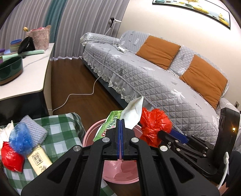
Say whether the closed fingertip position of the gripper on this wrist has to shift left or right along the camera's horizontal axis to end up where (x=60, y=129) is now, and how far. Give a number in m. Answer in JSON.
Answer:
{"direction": "left", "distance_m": 0.165}

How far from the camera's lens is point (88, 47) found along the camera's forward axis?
1162mm

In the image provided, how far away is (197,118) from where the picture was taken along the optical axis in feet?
1.090

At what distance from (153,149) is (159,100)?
0.463m

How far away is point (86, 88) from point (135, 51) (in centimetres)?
96.3

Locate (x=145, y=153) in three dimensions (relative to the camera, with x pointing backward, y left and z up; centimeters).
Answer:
(-6.0, -1.9, -4.2)

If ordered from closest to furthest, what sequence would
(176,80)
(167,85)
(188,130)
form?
(188,130) < (167,85) < (176,80)

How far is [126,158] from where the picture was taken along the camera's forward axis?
0.214 feet

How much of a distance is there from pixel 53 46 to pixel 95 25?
1.341m

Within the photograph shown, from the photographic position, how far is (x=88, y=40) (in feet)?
3.987

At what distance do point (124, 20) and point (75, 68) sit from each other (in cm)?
159.0

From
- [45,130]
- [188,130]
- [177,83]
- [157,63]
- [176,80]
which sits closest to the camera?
[45,130]

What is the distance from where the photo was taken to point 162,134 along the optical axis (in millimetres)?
159

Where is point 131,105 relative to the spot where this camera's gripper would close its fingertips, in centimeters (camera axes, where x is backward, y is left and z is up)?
(-2.3, -1.9, 2.4)

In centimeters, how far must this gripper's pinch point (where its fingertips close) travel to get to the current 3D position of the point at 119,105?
73.7

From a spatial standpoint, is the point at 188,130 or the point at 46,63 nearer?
the point at 46,63

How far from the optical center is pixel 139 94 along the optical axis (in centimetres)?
59.3

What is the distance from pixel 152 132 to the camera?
17.4 cm

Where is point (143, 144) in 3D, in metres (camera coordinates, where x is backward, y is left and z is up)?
(-0.071, -0.020, -0.040)

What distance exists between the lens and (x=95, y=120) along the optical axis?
0.647m

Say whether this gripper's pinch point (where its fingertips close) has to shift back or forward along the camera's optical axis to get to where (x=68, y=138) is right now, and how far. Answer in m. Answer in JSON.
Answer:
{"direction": "forward", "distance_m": 0.065}

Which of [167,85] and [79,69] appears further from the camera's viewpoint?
[79,69]

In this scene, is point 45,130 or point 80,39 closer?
point 45,130

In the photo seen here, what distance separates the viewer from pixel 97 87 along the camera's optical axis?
101.0 centimetres

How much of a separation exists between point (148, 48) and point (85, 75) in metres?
0.913

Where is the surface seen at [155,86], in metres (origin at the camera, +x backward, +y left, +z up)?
(-0.500, -0.200, 0.065)

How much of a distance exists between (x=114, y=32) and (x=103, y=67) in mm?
1546
